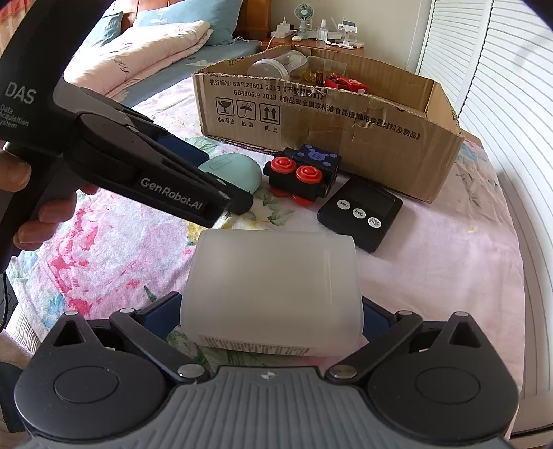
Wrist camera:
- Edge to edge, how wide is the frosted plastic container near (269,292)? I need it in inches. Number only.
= 3.0
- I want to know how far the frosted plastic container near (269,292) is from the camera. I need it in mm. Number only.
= 105
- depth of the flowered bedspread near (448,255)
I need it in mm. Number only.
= 175
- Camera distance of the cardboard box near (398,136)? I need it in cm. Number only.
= 17.3
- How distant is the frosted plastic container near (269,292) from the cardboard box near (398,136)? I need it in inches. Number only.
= 6.3
